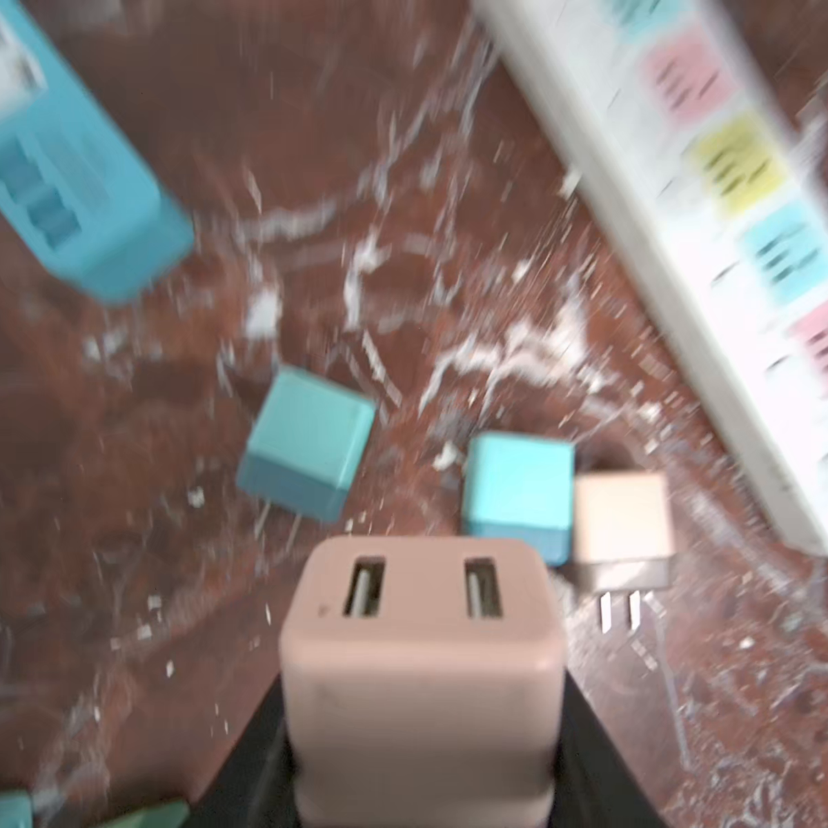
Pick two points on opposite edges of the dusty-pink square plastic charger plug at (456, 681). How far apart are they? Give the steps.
Physical span ~ 3.8 cm
Opposite edges: (282, 681), (564, 681)
Span in pixels = 564 - 282 = 282 px
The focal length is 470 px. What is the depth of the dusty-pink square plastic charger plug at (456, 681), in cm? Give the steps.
Distance = focal length * physical span / span in pixels = 470 * 3.8 / 282 = 6.3 cm
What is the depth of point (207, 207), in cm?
20.7
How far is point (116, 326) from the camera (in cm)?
19.8
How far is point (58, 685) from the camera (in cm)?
18.5
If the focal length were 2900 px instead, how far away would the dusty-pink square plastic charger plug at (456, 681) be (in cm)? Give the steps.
Distance = focal length * physical span / span in pixels = 2900 * 3.8 / 282 = 39.1 cm
